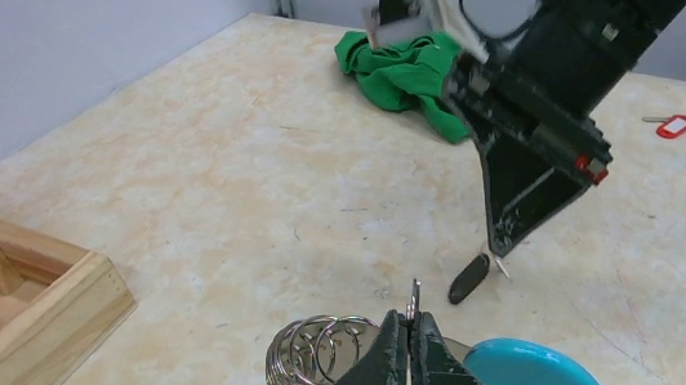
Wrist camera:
> Distance between end-effector fingertips and the black-tagged key located at <470, 280>, in centimeters?
22.9 cm
